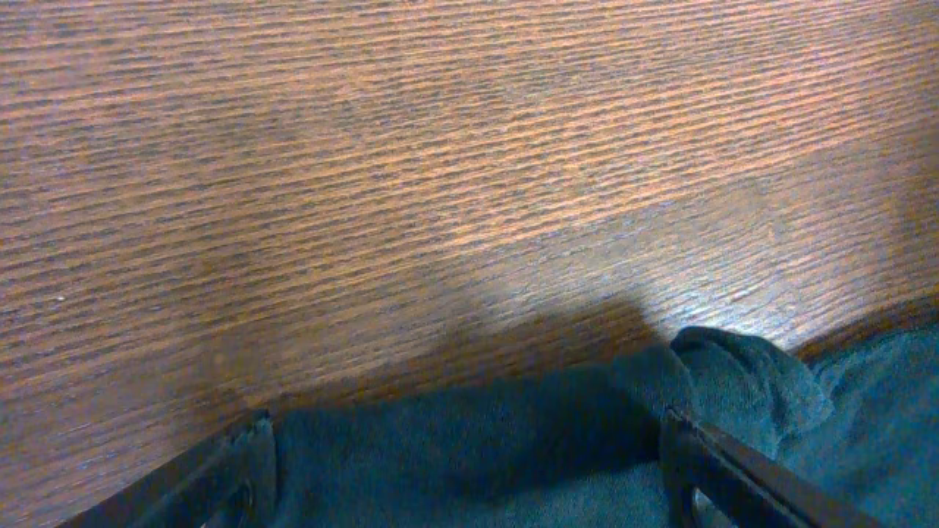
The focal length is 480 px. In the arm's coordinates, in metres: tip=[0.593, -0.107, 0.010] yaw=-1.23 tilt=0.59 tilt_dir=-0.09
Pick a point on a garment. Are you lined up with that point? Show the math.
Garment: pixel (523, 452)
Where the gripper would land: (459, 426)
Gap right in the picture ≈ 0.014 m
Gap up in the picture ≈ -0.006 m
Picture right, in the arm's axes = (cos(yaw), sin(yaw)) = (cos(-1.23), sin(-1.23)) = (0.334, -0.942)
Picture up, in the arm's axes = (-sin(yaw), cos(yaw)) = (0.942, 0.334)
Move = gap right × picture right + gap up × picture up = 0.014 × (0.334, -0.942) + (-0.006) × (0.942, 0.334) = (-0.001, -0.015) m
Goal = tip + move = (0.593, -0.107) + (-0.001, -0.015) = (0.592, -0.122) m
Distance to move = √((-0.001)² + (-0.015)²) = 0.015 m
Lined up (within 0.02 m)? 0.015 < 0.02, so yes
